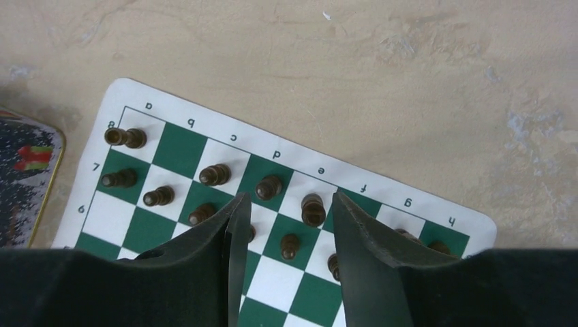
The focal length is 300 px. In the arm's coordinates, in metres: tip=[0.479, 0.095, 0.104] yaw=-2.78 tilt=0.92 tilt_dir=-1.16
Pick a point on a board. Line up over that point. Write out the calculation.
Board: at (113, 227)
Going straight down, the gripper lands at: (300, 189)
Gap right in the picture ~ -0.154 m
Gap up in the picture ~ -0.032 m
Picture right, in the arm's axes = (cos(yaw), sin(yaw)) = (cos(-2.78), sin(-2.78)) = (-0.935, -0.354)
Picture up, in the arm's axes = (-sin(yaw), cos(yaw)) = (0.354, -0.935)
Move = gap right * picture right + gap up * picture up = -0.154 * (-0.935, -0.354) + (-0.032) * (0.354, -0.935) = (0.133, 0.084) m
Goal = tip + move = (0.479, 0.095) + (0.133, 0.084) = (0.612, 0.179) m
Distance to move = sqrt(0.133**2 + 0.084**2) = 0.157 m
Lined up before the move (within 0.02 m)? 0.157 >= 0.02, so no
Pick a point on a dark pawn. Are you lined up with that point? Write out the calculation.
Dark pawn: at (121, 178)
Going straight down, the gripper lands at: (300, 189)
Gap right in the picture ~ -0.136 m
Gap up in the picture ~ 0.010 m
Picture right, in the arm's axes = (cos(yaw), sin(yaw)) = (cos(-2.78), sin(-2.78)) = (-0.935, -0.354)
Picture up, in the arm's axes = (-sin(yaw), cos(yaw)) = (0.354, -0.935)
Move = gap right * picture right + gap up * picture up = -0.136 * (-0.935, -0.354) + 0.010 * (0.354, -0.935) = (0.131, 0.039) m
Goal = tip + move = (0.479, 0.095) + (0.131, 0.039) = (0.610, 0.134) m
Distance to move = sqrt(0.131**2 + 0.039**2) = 0.137 m
Lined up (within 0.02 m)? 0.137 >= 0.02, so no
